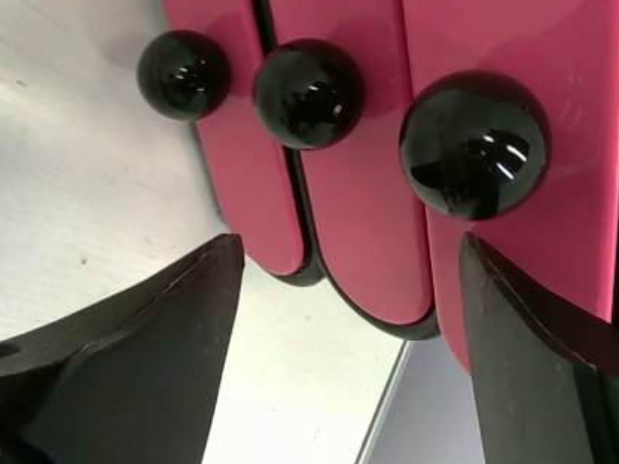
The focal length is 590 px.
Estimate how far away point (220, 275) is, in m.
0.130
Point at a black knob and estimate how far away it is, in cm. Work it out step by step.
Location: (473, 152)
Edge pixels: (473, 72), (473, 219)
Apparent size = 219 − 72 = 147 px
True size ≈ 3.2 cm
Distance = focal length × true size / apparent size = 590 × 3.2 / 147 = 12.8 cm
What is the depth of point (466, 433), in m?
0.419
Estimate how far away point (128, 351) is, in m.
0.082
